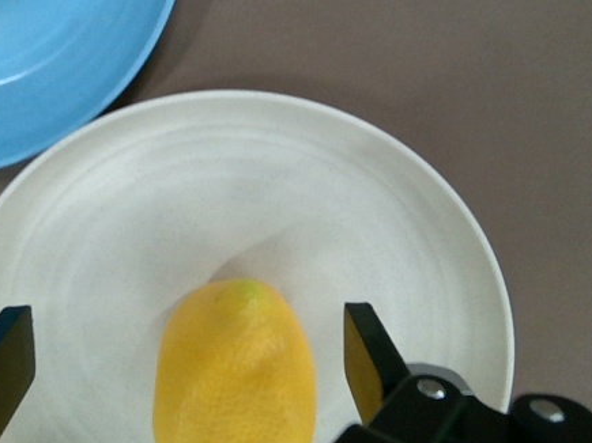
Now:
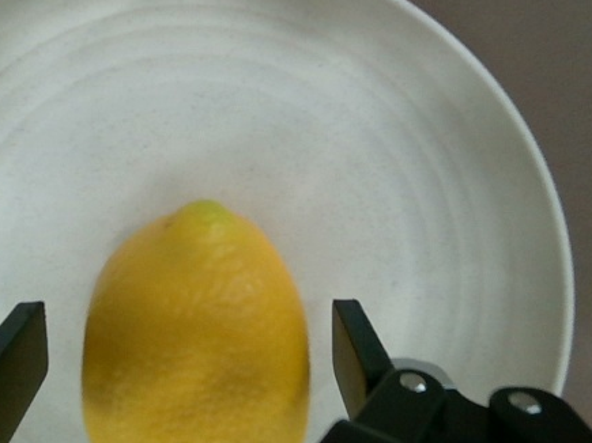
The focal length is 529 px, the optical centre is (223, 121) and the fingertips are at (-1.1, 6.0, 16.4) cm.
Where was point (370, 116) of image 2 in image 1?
[368, 207]
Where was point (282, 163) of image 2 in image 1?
[299, 240]
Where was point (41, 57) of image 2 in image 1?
[120, 158]
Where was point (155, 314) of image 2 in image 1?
[210, 367]
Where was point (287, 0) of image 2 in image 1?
[308, 127]
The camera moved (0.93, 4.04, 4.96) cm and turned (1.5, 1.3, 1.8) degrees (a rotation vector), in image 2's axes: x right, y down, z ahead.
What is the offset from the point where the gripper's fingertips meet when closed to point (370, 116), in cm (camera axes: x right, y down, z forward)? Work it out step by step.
In image 1: (368, 207)
Lens distortion: small
With the camera's turn undone = (368, 207) rotated by (-1.5, -1.3, -1.8) degrees = (359, 216)
Parallax in y = 216 - 116 = 100 px
Pixels from centre = 216 - 121 = 95 px
Depth = (focal length × move down - pixels from centre × move ahead) / parallax = (529 × 4.04 - 95 × 4.96) / 100 = (2137.16 - 471.2) / 100 = 1665.96 / 100 = 16.7 cm
Right of the camera = (x - centre x) × depth / focal length = (370 - 223) × 16.7 / 529 = 4.6 cm
Down from the camera = (y - centre y) × depth / focal length = (116 - 121) × 16.7 / 529 = -0.2 cm
From the fingertips = (right, down, depth) - fingertips = (4.6, -0.2, 16.7) - (-1.1, 6.0, 16.4) = (5.7, -6.2, 0.3) cm
If I closed now, would that point be between the fingertips? no
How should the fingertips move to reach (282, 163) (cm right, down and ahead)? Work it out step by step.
In image 1: (299, 240)
Lens distortion: small
With the camera's turn undone = (299, 240) rotated by (-1.5, -1.3, -1.8) degrees = (291, 252)
Parallax in y = 252 - 163 = 89 px
Pixels from centre = 252 - 121 = 131 px
Depth = (focal length × move down - pixels from centre × move ahead) / parallax = (529 × 4.04 - 131 × 4.96) / 89 = (2137.16 - 649.76) / 89 = 1487.4 / 89 = 16.7 cm
Right of the camera = (x - centre x) × depth / focal length = (282 - 223) × 16.7 / 529 = 1.9 cm
Down from the camera = (y - centre y) × depth / focal length = (163 - 121) × 16.7 / 529 = 1.3 cm
From the fingertips = (right, down, depth) - fingertips = (1.9, 1.3, 16.7) - (-1.1, 6.0, 16.4) = (3.0, -4.7, 0.3) cm
If I closed now, would that point be between the fingertips? no
